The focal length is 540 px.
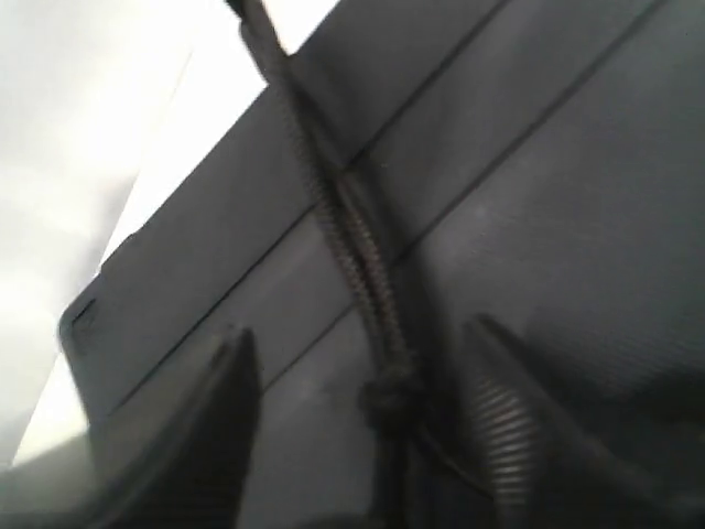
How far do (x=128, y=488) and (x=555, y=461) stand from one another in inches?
2.18

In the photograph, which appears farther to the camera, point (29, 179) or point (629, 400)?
point (29, 179)

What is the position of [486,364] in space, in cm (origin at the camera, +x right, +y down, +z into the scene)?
(2.6, 2.4, 10.5)

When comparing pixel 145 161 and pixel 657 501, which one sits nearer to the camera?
pixel 657 501

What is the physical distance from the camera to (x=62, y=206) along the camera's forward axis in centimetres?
39.7

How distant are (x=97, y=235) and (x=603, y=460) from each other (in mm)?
423

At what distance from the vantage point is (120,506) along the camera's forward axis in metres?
0.06

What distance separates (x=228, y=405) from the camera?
10.9cm

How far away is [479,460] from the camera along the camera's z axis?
0.12 m

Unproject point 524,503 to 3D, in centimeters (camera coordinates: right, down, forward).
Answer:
(2.9, 4.3, 9.0)

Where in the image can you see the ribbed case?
(551, 198)

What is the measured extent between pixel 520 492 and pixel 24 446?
430 mm

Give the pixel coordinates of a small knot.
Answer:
(386,400)

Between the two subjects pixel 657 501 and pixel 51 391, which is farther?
pixel 51 391

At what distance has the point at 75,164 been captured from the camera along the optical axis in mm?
398

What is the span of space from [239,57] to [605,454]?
0.38 m

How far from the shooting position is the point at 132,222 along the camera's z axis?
0.42 meters

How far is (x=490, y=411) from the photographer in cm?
10.5

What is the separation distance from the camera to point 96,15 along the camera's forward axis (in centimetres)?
38.8
